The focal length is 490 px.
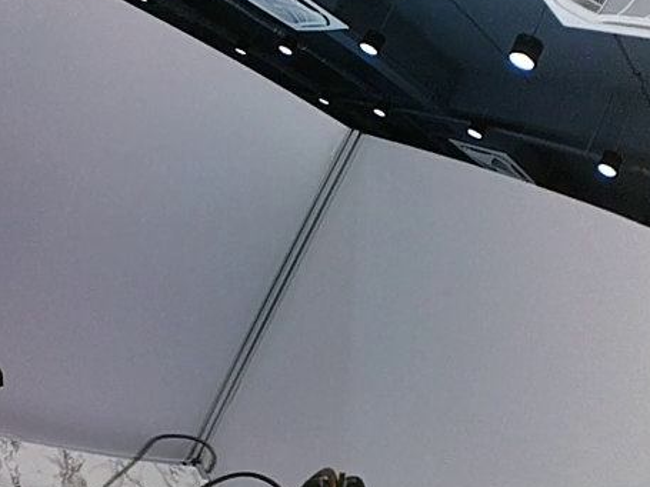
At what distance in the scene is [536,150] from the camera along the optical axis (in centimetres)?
425.8

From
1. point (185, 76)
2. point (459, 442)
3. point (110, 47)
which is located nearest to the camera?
point (459, 442)

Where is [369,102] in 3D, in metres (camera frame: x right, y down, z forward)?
(0.417, -1.336, 4.527)

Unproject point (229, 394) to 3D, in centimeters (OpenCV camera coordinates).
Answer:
(-24.5, 38.6, 120.6)

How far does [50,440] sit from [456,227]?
0.993m

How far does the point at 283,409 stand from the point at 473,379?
0.474m

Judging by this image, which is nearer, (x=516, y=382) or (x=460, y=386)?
(x=516, y=382)

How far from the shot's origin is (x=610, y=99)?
360.1cm

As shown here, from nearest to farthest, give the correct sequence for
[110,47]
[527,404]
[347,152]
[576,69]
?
[527,404]
[110,47]
[347,152]
[576,69]

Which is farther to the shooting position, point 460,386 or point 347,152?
point 347,152

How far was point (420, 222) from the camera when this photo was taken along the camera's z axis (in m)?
0.926

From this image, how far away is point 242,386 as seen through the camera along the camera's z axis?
1.187 metres

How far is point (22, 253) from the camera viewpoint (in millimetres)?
842

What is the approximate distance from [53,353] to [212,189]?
19.74 inches

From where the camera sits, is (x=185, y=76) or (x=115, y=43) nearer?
(x=115, y=43)

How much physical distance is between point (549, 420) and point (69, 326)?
3.023 ft

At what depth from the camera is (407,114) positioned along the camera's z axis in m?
4.527

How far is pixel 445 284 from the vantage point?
0.830m

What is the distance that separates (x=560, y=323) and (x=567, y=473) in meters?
0.214

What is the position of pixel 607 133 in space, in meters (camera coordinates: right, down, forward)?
(2.361, -0.926, 3.593)

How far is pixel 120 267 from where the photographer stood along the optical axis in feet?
3.178

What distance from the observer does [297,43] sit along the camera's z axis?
419.9cm

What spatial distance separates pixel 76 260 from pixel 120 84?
0.358 metres
